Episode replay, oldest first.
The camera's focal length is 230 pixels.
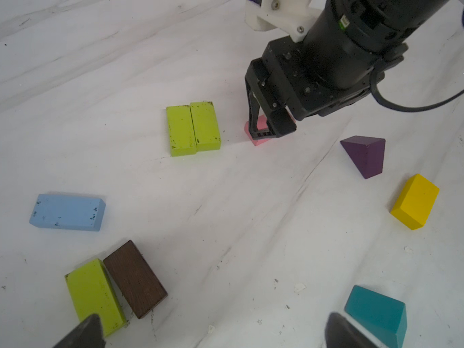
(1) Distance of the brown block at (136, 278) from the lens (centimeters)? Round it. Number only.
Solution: 20
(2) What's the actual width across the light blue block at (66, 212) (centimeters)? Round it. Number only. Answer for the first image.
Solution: 3
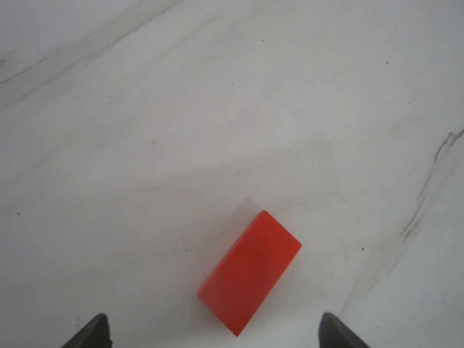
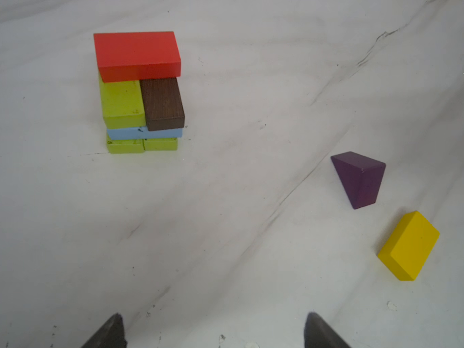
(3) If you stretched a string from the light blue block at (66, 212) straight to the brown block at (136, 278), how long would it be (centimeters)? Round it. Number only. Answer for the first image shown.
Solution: 9
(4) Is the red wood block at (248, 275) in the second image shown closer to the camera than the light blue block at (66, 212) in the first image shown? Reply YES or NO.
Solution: YES.
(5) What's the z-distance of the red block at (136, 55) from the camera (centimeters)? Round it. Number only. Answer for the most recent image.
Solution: 17
